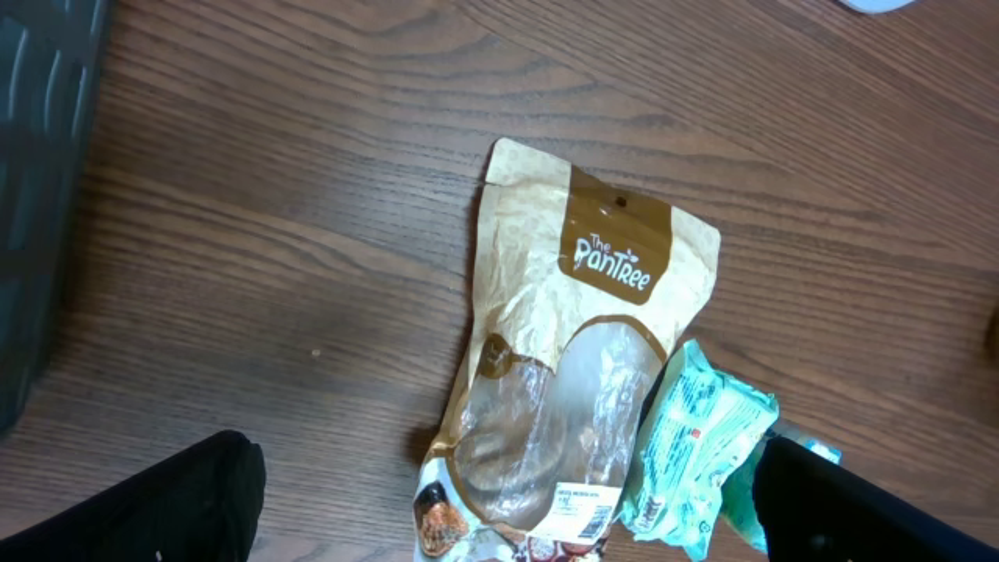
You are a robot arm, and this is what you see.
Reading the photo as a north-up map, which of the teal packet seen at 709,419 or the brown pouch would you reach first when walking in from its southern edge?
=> The teal packet.
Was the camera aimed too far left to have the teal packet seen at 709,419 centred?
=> Yes.
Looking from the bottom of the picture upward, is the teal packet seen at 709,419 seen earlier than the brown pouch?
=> Yes.
